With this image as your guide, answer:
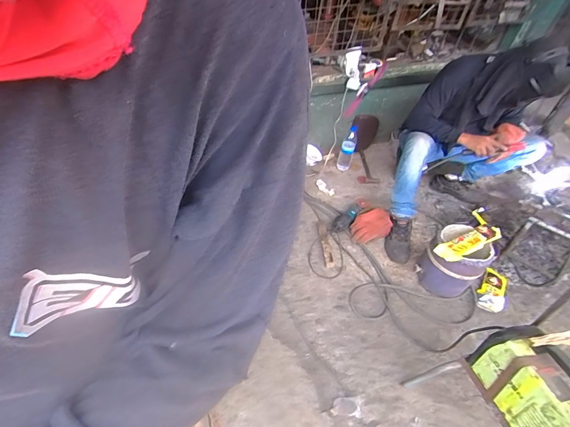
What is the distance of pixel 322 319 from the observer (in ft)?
4.474

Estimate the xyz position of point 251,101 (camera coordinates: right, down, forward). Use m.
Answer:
(-0.018, -0.056, 0.167)

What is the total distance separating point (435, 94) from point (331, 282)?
3.079 ft

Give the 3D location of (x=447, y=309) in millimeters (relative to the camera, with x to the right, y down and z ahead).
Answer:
(664, 397, 1474)

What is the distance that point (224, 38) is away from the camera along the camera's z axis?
5.78 inches

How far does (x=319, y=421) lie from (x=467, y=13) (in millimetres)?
1849

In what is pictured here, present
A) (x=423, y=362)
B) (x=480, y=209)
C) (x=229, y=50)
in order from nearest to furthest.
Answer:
(x=229, y=50), (x=423, y=362), (x=480, y=209)

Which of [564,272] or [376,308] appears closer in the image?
[376,308]

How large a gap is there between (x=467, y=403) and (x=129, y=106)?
144.3 centimetres

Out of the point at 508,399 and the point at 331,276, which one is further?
the point at 331,276

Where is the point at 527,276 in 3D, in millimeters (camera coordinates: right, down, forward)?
(1081, 285, 1651)

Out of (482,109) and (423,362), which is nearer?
(423,362)

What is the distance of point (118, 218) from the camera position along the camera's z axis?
6.13 inches

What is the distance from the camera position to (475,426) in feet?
3.835

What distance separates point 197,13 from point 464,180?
1.903m

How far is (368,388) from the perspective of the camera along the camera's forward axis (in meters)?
1.219

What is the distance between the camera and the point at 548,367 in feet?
2.941

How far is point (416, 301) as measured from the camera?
1485 millimetres

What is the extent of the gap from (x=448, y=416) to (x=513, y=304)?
65.6 centimetres

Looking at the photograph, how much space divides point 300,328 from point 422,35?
1649mm

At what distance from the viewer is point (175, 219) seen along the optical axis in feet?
0.580

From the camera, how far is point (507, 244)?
1.797 m

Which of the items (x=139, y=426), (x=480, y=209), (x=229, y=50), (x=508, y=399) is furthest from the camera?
(x=480, y=209)
